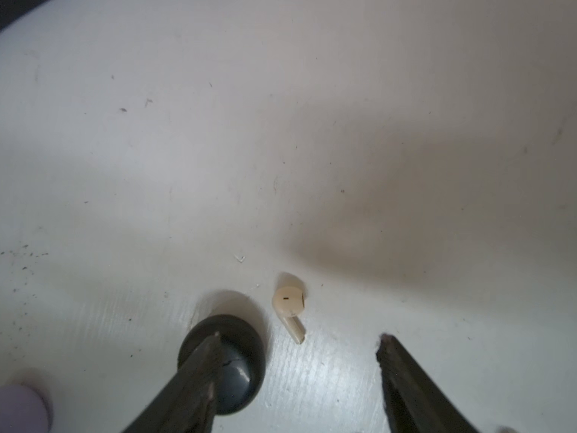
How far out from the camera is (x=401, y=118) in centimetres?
13.6

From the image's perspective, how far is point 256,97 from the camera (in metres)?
0.148

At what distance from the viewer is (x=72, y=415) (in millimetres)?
177

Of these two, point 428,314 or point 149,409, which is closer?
point 149,409

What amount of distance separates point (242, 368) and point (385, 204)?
0.113 metres

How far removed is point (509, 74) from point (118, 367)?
280 millimetres

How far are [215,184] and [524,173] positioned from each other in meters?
0.170

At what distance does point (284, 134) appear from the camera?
5.77 inches

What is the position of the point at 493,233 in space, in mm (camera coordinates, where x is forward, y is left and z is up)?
(132, -111, -8)

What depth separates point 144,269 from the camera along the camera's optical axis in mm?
164

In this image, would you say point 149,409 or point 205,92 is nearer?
point 149,409

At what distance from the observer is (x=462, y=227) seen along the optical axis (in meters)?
0.134

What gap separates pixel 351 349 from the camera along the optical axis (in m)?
0.147

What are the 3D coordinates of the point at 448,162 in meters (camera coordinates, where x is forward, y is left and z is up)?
(0.134, -0.088, 0.028)

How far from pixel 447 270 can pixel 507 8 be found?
13.5 centimetres

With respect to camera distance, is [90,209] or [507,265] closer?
[507,265]

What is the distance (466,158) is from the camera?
13.2 centimetres

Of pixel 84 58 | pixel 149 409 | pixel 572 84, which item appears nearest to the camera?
pixel 149 409

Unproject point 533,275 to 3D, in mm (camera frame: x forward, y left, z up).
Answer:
(130, -130, -29)

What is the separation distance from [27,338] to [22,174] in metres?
0.101

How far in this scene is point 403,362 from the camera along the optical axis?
7.8cm

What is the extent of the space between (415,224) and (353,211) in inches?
1.36

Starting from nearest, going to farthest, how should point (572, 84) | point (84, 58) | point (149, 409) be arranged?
1. point (149, 409)
2. point (572, 84)
3. point (84, 58)
